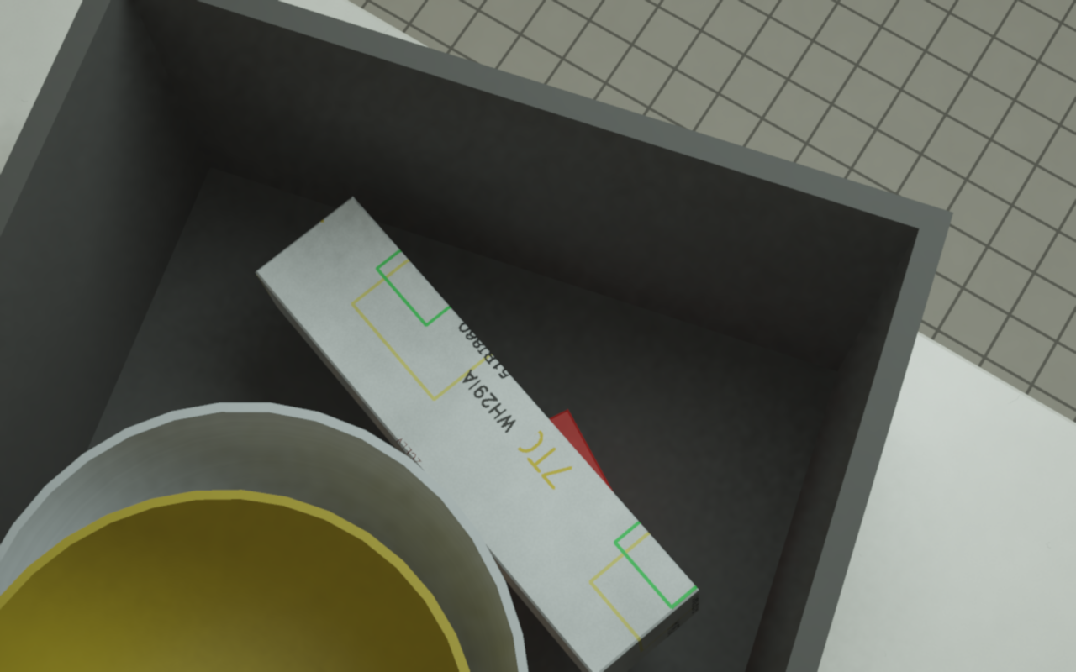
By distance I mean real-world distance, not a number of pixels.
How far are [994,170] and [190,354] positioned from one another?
108.4 centimetres

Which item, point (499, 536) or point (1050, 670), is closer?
point (499, 536)

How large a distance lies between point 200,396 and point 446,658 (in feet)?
0.738

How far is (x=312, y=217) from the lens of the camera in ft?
2.469

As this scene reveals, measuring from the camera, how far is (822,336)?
698mm

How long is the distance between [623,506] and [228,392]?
195 mm

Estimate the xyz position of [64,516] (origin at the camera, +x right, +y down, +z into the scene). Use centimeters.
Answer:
(-15.8, 6.0, 58.7)

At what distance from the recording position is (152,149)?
68.4 cm

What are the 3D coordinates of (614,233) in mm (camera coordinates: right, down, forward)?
(29, -39, 670)

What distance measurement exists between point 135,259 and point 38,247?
0.101m

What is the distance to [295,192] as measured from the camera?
2.471 feet

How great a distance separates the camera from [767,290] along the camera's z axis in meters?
0.671

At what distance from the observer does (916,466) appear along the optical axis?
72.2 centimetres

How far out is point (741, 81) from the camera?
5.475 ft

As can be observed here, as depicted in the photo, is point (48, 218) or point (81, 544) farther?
point (48, 218)

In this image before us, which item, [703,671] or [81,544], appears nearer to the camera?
[81,544]

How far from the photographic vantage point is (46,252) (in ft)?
2.014
